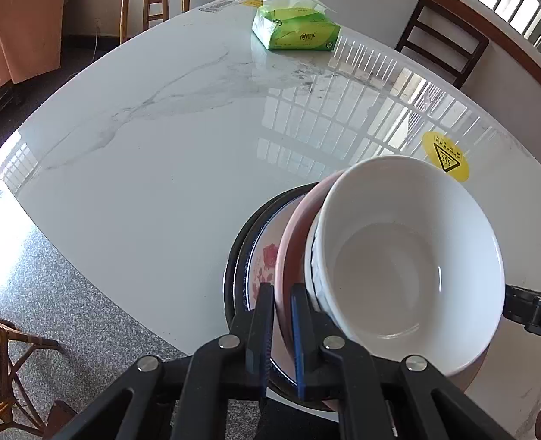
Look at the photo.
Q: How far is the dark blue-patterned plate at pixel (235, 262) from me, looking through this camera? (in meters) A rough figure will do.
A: 0.19 m.
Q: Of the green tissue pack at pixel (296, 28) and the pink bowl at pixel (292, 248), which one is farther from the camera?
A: The green tissue pack is further.
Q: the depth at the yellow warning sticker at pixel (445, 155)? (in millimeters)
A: 332 mm or so.
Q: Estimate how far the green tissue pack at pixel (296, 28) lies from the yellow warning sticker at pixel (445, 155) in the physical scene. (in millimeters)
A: Close to 313 mm.
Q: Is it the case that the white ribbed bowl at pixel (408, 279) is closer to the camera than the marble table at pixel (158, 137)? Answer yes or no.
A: yes
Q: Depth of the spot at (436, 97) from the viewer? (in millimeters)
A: Roughly 419 mm from the viewpoint.
